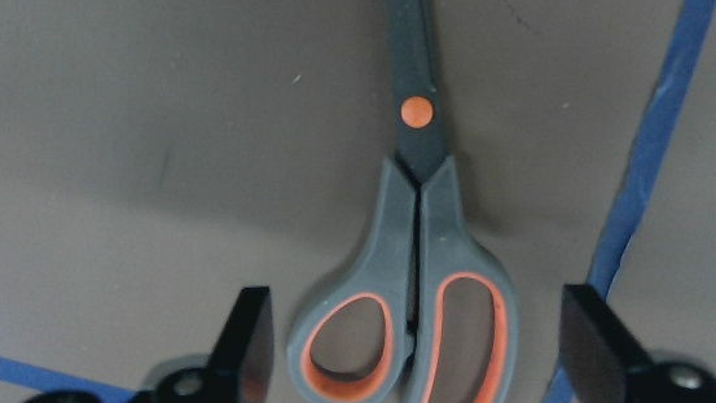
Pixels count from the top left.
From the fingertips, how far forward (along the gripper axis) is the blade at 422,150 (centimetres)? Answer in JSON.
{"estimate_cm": 4.2}
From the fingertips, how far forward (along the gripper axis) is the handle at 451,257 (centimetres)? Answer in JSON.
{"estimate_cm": 3.9}
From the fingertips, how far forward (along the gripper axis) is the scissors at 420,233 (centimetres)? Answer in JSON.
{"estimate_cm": 4.6}
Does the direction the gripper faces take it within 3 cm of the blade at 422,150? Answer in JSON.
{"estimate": false}
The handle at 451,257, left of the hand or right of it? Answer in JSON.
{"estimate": "right"}
